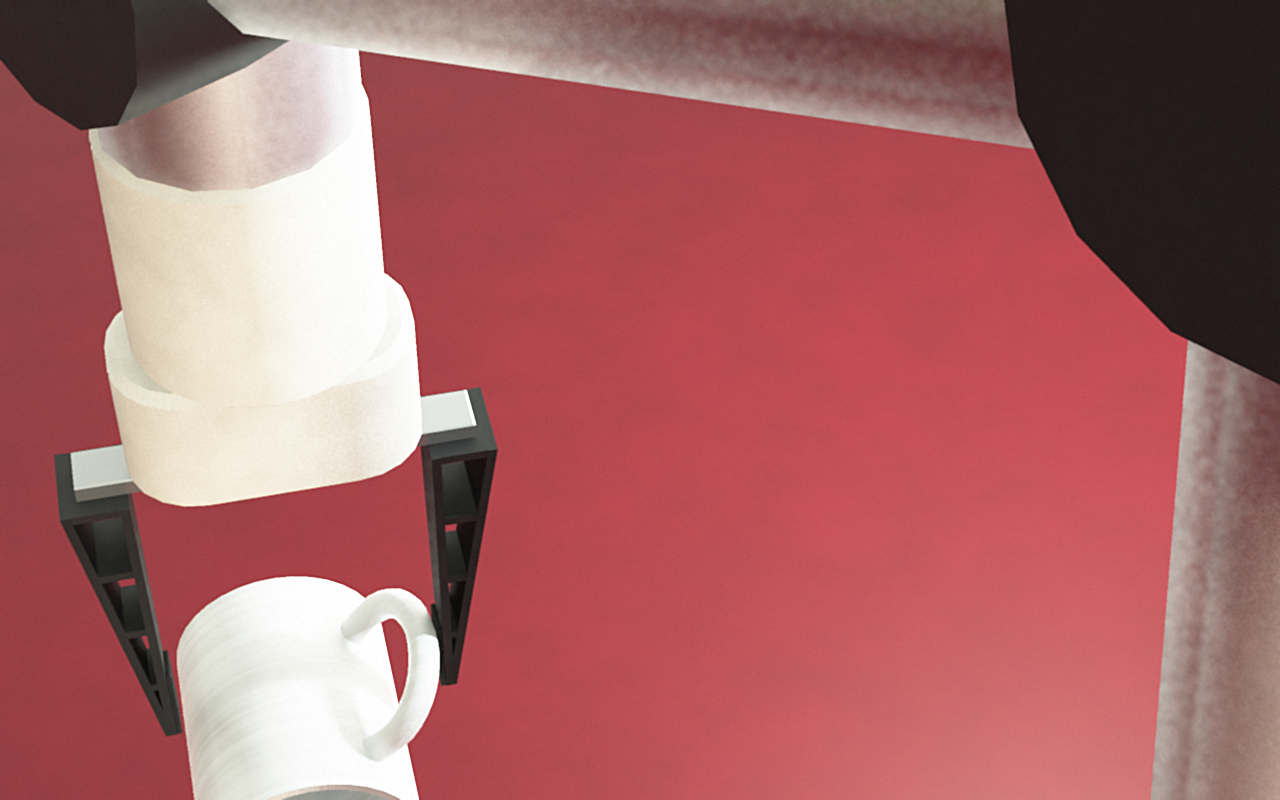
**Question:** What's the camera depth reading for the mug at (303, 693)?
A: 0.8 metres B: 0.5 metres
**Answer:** A

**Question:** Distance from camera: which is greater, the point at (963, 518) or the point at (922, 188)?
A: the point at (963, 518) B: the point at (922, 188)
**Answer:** B

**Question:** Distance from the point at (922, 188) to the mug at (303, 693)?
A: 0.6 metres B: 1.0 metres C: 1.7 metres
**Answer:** B

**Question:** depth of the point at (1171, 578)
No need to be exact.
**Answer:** 0.4 metres

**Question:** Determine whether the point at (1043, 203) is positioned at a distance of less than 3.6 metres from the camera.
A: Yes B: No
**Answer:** A

